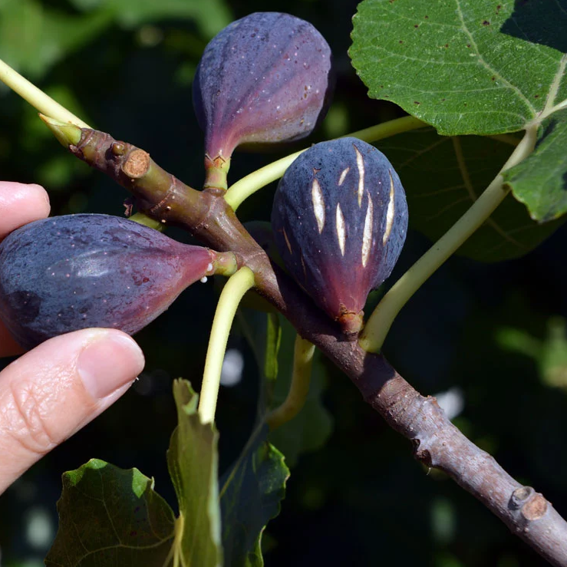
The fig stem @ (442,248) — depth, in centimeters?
30.2 cm.
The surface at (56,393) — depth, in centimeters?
30.5 cm.
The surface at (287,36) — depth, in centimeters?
33.2 cm.
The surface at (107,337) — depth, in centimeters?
29.7 cm.
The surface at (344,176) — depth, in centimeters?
29.0 cm.
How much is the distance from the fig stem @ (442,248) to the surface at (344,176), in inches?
1.4 in.
